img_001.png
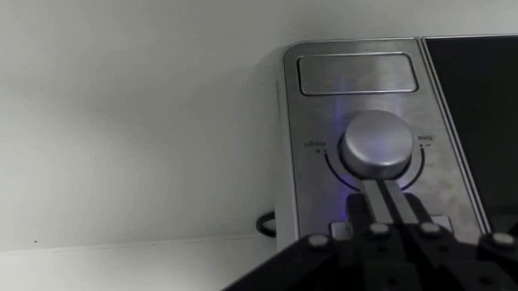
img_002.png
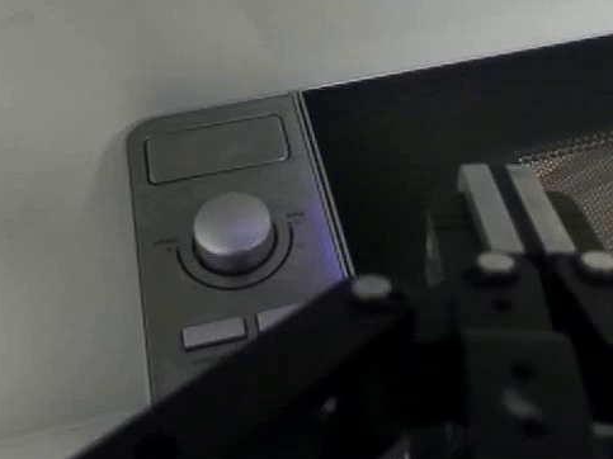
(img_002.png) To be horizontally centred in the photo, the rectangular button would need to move right.
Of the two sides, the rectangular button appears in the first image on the right.
